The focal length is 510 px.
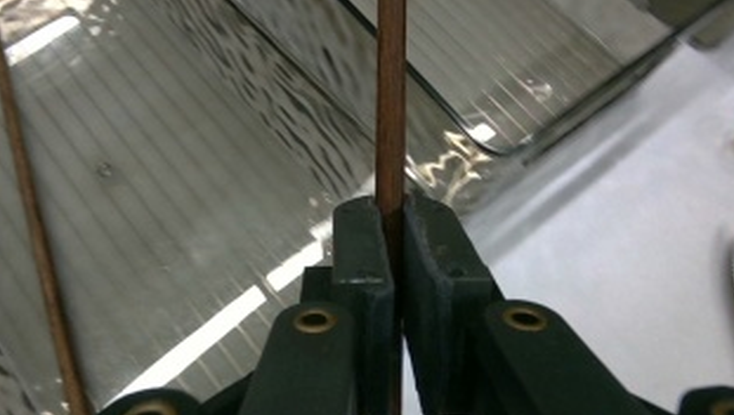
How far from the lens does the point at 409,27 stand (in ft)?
0.939

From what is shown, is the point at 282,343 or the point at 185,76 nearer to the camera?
the point at 282,343

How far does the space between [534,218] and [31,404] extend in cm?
23.0

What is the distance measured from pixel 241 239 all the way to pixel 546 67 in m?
0.188

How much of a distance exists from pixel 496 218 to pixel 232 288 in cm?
12.7

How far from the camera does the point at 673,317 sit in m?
0.236

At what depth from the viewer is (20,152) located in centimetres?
23.3

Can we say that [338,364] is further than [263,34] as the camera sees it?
No

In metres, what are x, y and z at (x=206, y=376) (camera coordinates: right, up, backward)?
(-0.066, -0.069, -0.206)

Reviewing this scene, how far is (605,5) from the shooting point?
27.5 cm

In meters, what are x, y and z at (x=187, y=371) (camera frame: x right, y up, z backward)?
(-0.073, -0.067, -0.206)

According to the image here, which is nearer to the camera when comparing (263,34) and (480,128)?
(263,34)

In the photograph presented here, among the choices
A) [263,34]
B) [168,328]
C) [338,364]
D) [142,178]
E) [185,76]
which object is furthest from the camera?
[185,76]

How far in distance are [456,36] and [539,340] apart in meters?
0.250

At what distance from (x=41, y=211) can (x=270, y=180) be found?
4.14 inches

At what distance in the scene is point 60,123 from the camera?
0.245 metres

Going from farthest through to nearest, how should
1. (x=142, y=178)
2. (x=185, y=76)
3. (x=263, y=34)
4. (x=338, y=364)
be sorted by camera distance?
(x=185, y=76) → (x=142, y=178) → (x=263, y=34) → (x=338, y=364)

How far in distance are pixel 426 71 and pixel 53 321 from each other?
0.212m

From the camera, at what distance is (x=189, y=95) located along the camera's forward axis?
257 millimetres

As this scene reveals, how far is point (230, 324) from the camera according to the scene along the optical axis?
21.5 cm

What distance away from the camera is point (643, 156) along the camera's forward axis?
0.269m

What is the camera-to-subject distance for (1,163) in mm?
235

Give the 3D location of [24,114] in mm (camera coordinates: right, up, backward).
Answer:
(-171, 46, -245)
